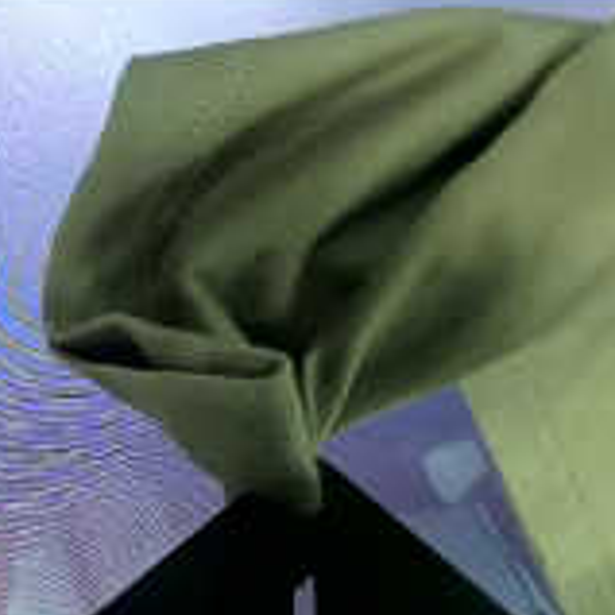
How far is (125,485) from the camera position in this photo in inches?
8.69

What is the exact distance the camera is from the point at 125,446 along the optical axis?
21.6 centimetres

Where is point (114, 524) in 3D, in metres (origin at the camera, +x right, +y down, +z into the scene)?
(-0.047, 0.053, 0.224)

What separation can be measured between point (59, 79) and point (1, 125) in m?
0.014

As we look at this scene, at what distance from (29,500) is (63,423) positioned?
0.84 inches

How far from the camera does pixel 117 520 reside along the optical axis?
22.4 cm

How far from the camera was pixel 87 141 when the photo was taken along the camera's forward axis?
7.10 inches

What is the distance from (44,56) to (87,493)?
0.334ft

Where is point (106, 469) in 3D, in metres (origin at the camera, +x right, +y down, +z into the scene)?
(-0.047, 0.038, 0.217)

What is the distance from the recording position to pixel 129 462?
21.8cm

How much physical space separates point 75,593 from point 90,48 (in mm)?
132

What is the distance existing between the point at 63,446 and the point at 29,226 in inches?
2.14

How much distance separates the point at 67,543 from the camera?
0.725 feet

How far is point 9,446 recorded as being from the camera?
0.667 ft

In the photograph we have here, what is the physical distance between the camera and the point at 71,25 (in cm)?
16.9

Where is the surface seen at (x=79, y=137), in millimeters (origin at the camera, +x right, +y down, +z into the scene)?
(-44, -33, 179)

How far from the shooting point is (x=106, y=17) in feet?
0.561
